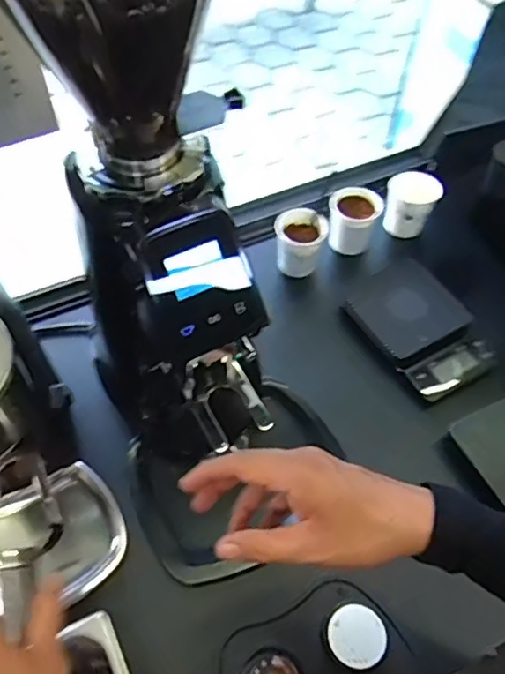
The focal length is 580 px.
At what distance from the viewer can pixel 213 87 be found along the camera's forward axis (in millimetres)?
2673

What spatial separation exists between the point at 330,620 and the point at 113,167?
46.4 cm

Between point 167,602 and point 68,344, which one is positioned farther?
point 68,344

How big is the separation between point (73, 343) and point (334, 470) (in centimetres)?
50.5

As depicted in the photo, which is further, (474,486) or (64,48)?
(474,486)

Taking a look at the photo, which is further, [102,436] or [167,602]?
[102,436]

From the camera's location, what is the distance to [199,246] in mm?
483

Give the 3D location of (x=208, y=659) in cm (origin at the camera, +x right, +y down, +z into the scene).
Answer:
(-4.4, 32.1, 57.0)

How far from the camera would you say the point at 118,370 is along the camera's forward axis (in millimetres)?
662

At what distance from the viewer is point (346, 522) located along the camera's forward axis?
14.41 inches

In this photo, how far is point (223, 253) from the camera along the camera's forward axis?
48.8 centimetres

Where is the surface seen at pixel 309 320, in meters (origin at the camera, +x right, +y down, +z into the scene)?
(0.082, -0.023, 0.842)

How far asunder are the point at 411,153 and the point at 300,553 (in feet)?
2.730

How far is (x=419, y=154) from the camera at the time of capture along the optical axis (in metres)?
1.004

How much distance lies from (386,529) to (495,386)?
1.844 feet

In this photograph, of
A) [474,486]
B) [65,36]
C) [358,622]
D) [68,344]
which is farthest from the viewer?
[68,344]

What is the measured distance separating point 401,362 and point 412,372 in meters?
0.020

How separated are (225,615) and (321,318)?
1.361 feet

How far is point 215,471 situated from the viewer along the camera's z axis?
406mm

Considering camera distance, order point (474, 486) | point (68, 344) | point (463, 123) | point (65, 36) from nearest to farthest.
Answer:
1. point (65, 36)
2. point (474, 486)
3. point (68, 344)
4. point (463, 123)

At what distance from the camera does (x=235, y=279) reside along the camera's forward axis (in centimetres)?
49.5

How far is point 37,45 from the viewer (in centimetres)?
36.3

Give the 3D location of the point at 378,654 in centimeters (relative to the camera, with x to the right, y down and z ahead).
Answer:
(11.9, 30.1, 54.7)
